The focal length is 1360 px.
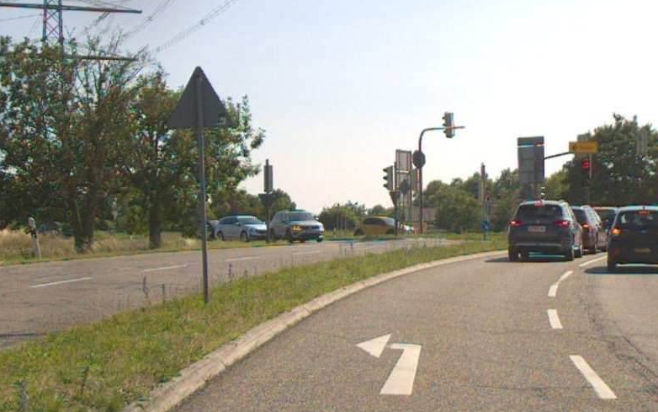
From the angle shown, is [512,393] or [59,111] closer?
[512,393]

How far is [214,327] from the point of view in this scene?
577 inches

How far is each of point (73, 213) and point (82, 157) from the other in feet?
5.51

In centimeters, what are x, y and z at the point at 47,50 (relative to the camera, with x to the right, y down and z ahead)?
(-828, -437, 4020)

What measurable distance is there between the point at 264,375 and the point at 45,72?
31751mm

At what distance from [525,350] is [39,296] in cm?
966

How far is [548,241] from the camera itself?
36843 mm

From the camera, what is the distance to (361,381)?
11356mm

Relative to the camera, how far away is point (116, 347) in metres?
12.1

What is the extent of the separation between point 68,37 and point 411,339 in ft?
89.3

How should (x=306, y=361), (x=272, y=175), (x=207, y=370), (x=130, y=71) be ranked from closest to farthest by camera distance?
1. (x=207, y=370)
2. (x=306, y=361)
3. (x=130, y=71)
4. (x=272, y=175)

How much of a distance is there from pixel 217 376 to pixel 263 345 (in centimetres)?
260

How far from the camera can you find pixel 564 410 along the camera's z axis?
995cm

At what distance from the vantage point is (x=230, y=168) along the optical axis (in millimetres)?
48604

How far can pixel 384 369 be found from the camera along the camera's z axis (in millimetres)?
12203

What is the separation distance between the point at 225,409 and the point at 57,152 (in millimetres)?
32935

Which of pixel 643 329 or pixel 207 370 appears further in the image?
pixel 643 329

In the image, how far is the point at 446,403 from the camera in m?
10.3

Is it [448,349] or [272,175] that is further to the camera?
[272,175]

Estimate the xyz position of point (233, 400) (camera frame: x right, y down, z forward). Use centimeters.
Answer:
(-72, 141, 1031)

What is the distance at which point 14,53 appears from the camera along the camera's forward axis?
1640 inches

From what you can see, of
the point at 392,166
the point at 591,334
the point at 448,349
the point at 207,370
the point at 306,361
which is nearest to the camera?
the point at 207,370

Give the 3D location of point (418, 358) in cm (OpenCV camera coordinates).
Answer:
(87, 140, 1308)
